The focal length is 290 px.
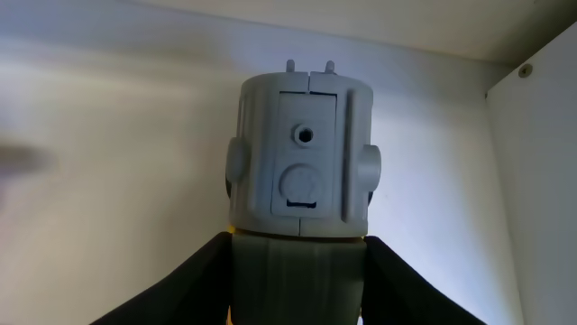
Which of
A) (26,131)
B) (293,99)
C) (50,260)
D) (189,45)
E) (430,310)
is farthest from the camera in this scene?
(189,45)

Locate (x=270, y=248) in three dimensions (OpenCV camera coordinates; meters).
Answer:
(-0.003, 0.024, 0.082)

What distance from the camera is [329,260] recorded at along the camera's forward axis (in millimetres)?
81

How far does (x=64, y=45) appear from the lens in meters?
0.183

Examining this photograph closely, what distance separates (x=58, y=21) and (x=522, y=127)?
29.9cm

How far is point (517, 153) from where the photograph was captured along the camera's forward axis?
0.174 metres

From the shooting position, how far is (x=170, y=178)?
0.159m

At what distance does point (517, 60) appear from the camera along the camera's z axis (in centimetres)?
21.0

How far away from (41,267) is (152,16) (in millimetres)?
163

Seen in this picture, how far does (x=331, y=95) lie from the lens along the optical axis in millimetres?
86

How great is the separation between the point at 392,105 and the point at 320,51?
0.061 meters

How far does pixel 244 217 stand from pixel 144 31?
16.9 centimetres

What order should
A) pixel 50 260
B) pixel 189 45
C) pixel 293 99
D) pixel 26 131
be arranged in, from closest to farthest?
pixel 293 99, pixel 50 260, pixel 26 131, pixel 189 45

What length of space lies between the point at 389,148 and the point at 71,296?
0.183 meters

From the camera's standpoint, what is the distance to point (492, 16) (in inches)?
7.01

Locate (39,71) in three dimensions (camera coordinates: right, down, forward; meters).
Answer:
(-0.146, -0.055, 0.174)

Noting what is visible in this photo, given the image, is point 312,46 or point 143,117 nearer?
point 143,117

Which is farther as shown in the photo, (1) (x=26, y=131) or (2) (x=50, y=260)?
(1) (x=26, y=131)

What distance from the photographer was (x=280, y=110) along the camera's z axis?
0.280 ft

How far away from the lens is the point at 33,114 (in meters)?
0.164

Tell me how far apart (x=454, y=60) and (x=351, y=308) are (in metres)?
0.206

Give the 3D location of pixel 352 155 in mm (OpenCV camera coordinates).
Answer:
(20, -2, 83)

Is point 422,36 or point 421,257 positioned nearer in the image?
point 421,257
